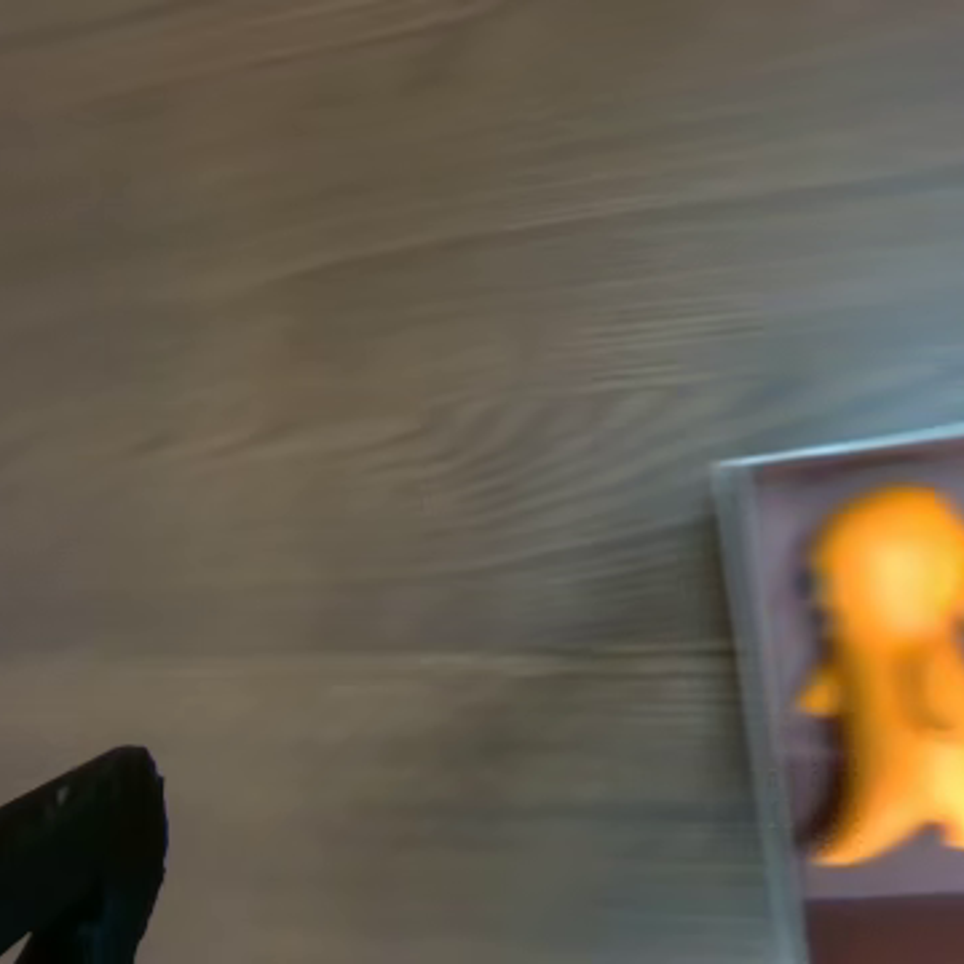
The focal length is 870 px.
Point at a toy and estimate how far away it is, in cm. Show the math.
Position in the image: (898, 558)
Endpoints: (881, 490), (913, 831)
Apparent size = sqrt((913 - 881)^2 + (831 - 490)^2) = 342 px
Real size: about 12.9 cm
Distance = focal length * real size / apparent size = 870 * 12.9 / 342 = 32.8 cm
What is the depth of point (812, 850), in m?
0.384
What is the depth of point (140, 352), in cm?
48.4
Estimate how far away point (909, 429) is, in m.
0.389
